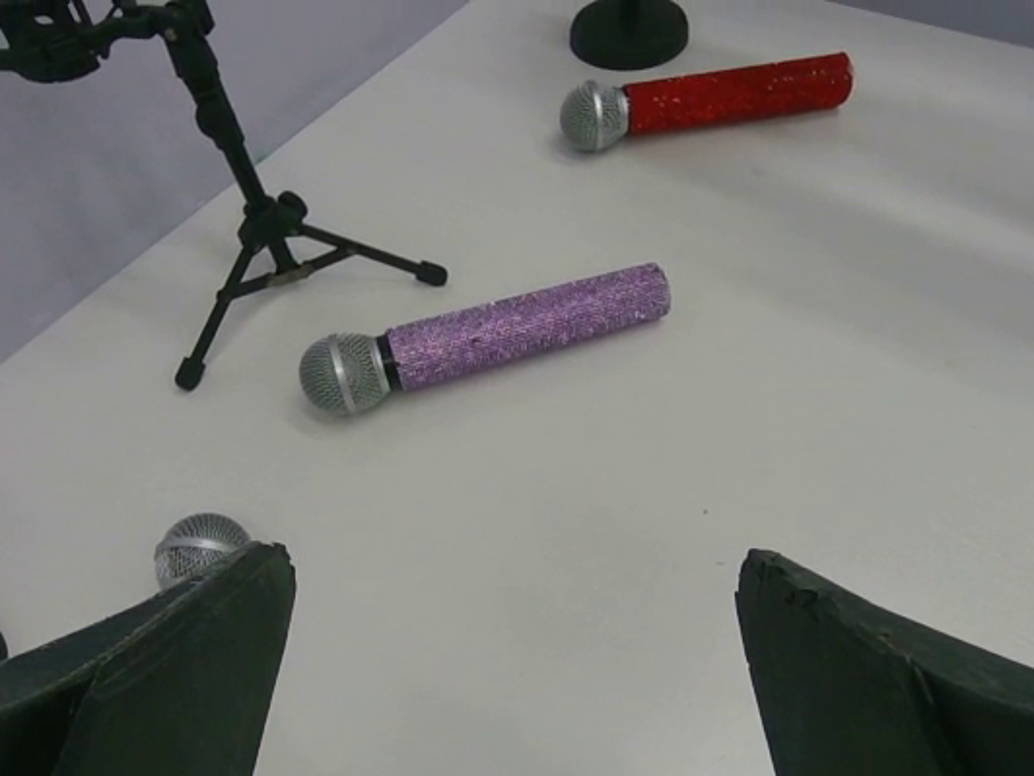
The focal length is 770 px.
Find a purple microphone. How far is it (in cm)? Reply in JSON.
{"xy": [519, 333], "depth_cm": 47.7}
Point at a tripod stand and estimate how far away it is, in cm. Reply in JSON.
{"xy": [265, 226], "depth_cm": 50.2}
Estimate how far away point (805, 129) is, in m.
0.609
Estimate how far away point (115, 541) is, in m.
0.453
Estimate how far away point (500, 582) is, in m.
0.418
